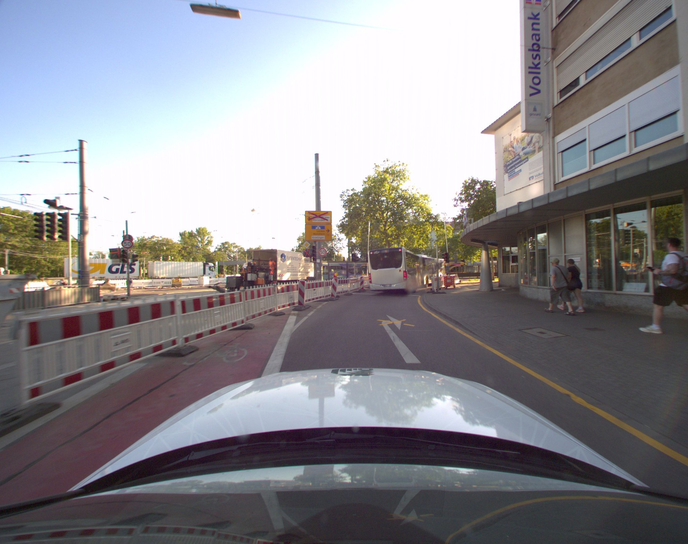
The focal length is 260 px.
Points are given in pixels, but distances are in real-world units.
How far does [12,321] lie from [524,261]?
18.9m

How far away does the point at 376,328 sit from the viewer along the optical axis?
22.7ft

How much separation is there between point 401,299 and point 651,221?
9.56 m

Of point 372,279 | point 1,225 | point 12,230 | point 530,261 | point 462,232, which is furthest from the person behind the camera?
point 1,225

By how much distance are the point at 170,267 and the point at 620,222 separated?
1976 inches

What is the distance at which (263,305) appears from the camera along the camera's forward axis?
8265 millimetres

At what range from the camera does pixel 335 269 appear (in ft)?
130

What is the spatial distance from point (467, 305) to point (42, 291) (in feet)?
57.3

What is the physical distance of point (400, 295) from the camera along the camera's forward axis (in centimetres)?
1711

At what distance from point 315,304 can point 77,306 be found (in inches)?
431

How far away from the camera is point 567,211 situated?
8183 mm

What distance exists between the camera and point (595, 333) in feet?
18.0

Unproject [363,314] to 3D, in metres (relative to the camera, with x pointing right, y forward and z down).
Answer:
(0.54, 9.35, 1.56)

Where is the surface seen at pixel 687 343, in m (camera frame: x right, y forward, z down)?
(5.94, 4.51, 1.26)

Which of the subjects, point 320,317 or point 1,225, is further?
point 1,225

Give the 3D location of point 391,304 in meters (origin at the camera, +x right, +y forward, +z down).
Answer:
(2.00, 12.16, 1.58)

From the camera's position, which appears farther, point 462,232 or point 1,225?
point 1,225

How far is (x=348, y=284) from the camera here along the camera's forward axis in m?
17.4

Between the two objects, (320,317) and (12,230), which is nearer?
(320,317)

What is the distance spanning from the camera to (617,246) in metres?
7.62

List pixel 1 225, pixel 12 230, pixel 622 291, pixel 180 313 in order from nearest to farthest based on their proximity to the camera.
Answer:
pixel 180 313
pixel 622 291
pixel 12 230
pixel 1 225

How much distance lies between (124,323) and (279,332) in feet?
10.5

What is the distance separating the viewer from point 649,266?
5371 millimetres
